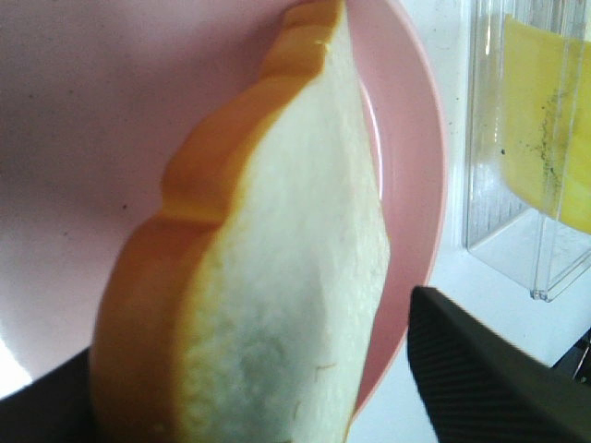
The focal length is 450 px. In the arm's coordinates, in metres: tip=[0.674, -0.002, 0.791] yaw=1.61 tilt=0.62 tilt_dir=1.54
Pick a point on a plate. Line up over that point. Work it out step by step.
Plate: at (109, 80)
Going straight down, the gripper lands at: (203, 241)
Offset right in the picture ≈ -0.024 m
Offset up in the picture ≈ 0.057 m
Picture right, in the arm's axes = (cos(yaw), sin(yaw)) = (cos(1.61), sin(1.61)) = (-0.039, 0.999)
Picture up, in the arm's axes = (-sin(yaw), cos(yaw)) = (-0.999, -0.039)
Move = offset right · picture right + offset up · picture up = -0.024 · (-0.039, 0.999) + 0.057 · (-0.999, -0.039) = (-0.056, -0.026) m
Goal = tip + move = (0.674, -0.002) + (-0.056, -0.026) = (0.618, -0.028) m
Distance to move = √((-0.056)² + (-0.026)²) = 0.062 m
Already lined up (within 0.02 m)? 0.062 ≥ 0.02, so no
